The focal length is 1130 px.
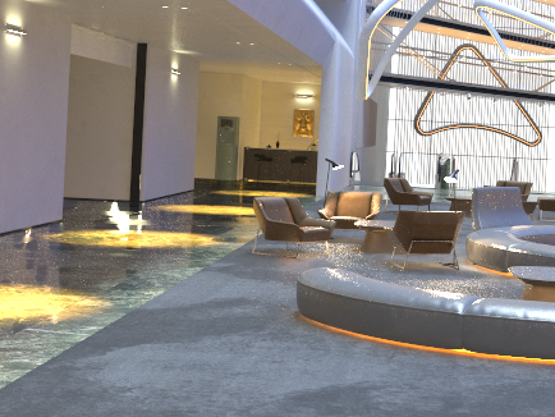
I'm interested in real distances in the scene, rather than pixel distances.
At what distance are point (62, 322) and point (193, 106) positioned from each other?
20242 millimetres

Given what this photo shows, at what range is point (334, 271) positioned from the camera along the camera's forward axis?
1047 centimetres

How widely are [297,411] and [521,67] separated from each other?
45915 mm

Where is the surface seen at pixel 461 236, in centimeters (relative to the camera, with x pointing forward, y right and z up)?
(1963, 319, -49)

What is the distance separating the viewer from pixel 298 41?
78.2ft

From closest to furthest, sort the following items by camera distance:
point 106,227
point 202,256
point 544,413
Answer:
1. point 544,413
2. point 202,256
3. point 106,227

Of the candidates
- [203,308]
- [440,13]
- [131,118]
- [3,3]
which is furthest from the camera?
[440,13]

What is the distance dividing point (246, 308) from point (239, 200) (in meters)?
16.4

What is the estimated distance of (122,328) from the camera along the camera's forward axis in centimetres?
970

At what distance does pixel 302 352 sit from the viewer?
8.86 m

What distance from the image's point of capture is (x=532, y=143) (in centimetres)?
5773

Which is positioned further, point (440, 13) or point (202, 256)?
point (440, 13)

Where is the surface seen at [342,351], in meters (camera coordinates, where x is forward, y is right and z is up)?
(8.95, 0.51, -1.11)

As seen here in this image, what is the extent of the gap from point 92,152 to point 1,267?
474 inches

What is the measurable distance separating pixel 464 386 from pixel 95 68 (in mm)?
18607

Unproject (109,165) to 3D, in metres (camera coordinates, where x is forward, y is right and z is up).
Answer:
(25.21, -3.60, 0.95)

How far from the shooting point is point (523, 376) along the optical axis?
8149 millimetres

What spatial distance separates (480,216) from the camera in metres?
16.5

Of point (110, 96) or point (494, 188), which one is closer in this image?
point (494, 188)

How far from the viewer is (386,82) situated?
43311 millimetres

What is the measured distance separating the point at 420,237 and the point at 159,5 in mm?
5534

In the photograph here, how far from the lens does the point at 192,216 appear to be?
21693 mm

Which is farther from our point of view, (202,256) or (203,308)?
(202,256)
